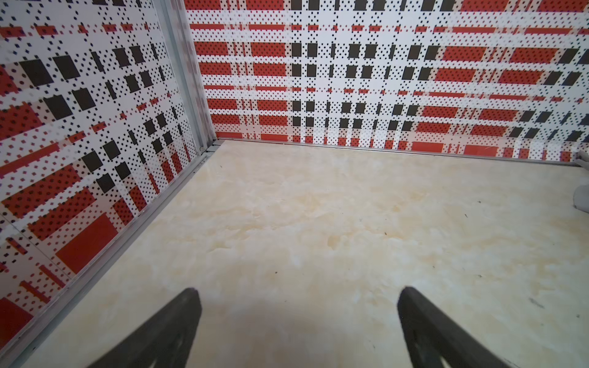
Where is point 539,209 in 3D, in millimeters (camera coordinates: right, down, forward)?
(359, 38, 306)

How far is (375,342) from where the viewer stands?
17.9cm

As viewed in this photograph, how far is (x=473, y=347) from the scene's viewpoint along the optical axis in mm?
60

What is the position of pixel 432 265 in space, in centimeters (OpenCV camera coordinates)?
(15.3, 8.9, 23.6)

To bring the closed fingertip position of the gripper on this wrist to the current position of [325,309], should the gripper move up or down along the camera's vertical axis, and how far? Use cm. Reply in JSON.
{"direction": "down", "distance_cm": 6.4}

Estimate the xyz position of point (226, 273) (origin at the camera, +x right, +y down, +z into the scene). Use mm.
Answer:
(-79, 94, 226)

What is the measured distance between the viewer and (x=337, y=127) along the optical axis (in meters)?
0.487

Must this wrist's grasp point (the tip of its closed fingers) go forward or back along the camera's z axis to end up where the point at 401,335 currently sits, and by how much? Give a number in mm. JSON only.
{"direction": "forward", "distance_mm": 88}

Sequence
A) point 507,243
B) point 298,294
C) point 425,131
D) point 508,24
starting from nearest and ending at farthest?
1. point 298,294
2. point 507,243
3. point 508,24
4. point 425,131

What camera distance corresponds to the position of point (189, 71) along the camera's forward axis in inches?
16.59

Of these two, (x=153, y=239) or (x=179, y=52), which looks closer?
(x=153, y=239)

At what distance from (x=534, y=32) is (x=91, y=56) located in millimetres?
675

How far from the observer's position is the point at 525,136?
44.6 centimetres

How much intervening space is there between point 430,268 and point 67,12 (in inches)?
19.60

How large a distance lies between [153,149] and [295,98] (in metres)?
0.298

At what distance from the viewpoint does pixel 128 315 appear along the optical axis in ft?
0.634

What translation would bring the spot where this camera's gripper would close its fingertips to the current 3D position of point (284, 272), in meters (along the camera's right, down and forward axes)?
(-0.015, 0.042, 0.134)

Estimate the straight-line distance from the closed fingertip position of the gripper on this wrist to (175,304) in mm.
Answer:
51

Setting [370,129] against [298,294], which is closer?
[298,294]

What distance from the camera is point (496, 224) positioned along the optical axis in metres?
0.283

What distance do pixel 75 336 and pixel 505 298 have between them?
40.5cm

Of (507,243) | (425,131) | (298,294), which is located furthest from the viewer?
(425,131)

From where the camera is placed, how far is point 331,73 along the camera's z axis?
42.0cm

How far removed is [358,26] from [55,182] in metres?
0.491

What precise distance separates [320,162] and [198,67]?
1.053ft

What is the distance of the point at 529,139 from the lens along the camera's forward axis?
447 millimetres

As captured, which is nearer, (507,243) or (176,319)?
(176,319)
